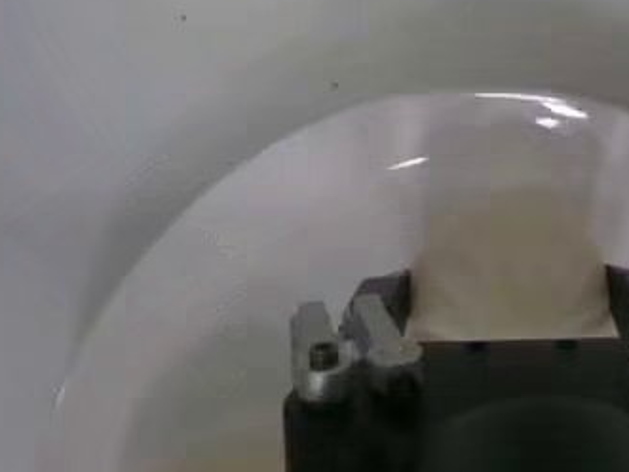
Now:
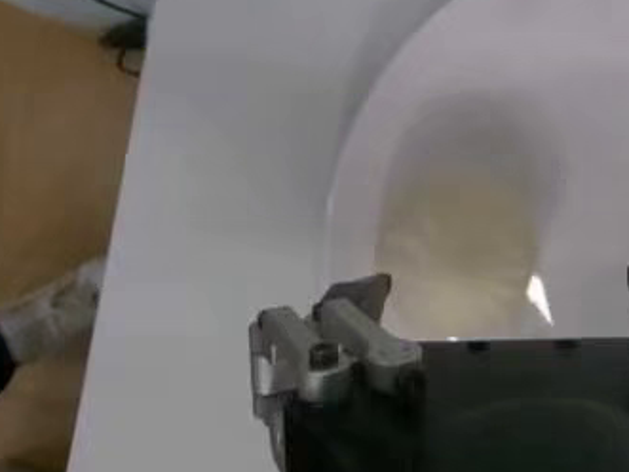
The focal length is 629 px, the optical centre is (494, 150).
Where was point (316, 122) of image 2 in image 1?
[32, 391]
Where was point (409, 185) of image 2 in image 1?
[161, 463]
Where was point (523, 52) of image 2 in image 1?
[294, 254]
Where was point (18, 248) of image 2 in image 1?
out of view
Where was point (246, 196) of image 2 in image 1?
out of view
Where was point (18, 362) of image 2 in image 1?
out of view
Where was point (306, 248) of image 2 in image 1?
out of view
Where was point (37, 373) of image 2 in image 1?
out of view
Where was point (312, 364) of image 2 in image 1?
on the gripper
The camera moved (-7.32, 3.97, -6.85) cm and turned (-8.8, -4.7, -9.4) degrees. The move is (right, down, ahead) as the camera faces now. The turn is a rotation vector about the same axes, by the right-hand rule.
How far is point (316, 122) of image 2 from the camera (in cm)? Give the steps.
Match in image 1: (32, 391)
Lens distortion: too large to triangulate
Depth by eye: about 33.0 cm
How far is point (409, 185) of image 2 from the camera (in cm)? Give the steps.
Match in image 1: (161, 463)
Lens distortion: small
With the camera's turn undone = (161, 463) rotated by (8.8, 4.7, 9.4) degrees = (206, 293)
Shift in x = 206 - 409 = -203 px
Pixels from centre = 206 - 494 = -288 px
Depth = (focal length * move right - pixels from centre * move ahead) / shift = (629 * (-7.32) - (-288) * (-6.85)) / (-203) = (-4604.28 - 1972.8) / (-203) = -6577.08 / (-203) = 32.4 cm
